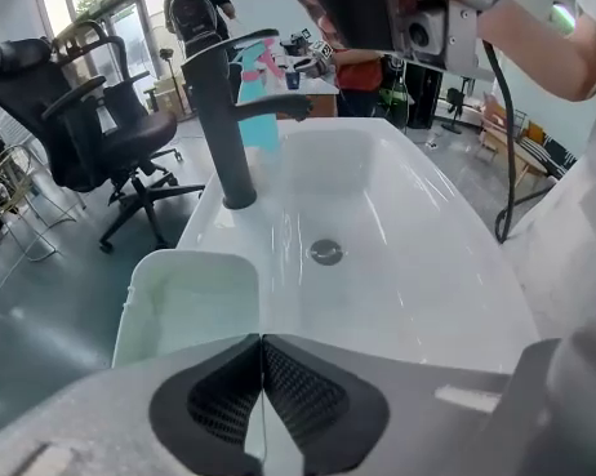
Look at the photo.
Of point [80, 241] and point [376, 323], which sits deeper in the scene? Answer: point [80, 241]
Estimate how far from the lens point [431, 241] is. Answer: around 282 mm
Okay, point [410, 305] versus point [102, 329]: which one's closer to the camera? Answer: point [410, 305]
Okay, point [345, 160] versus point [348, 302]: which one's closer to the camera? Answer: point [348, 302]
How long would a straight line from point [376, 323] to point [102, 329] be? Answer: around 973 mm
